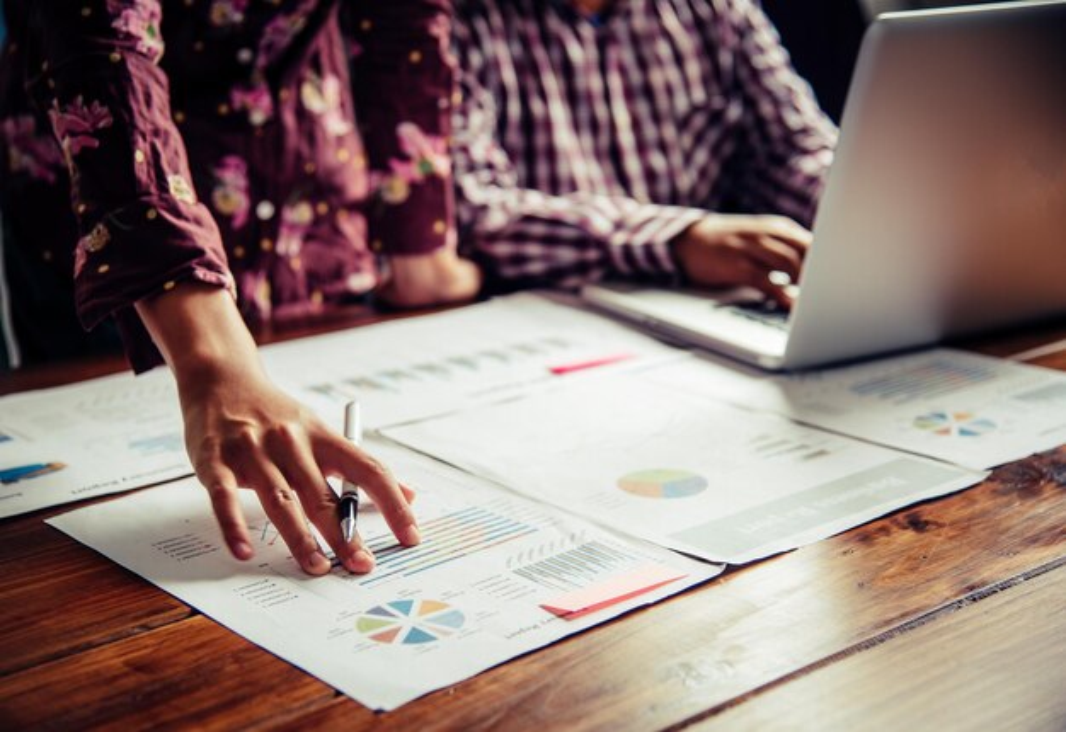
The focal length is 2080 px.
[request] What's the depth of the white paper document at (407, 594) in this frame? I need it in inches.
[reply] 42.9
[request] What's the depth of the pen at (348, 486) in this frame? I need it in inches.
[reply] 46.4
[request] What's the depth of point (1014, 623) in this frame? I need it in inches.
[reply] 41.4
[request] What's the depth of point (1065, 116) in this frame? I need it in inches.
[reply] 57.4
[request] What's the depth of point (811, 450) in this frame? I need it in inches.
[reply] 51.3
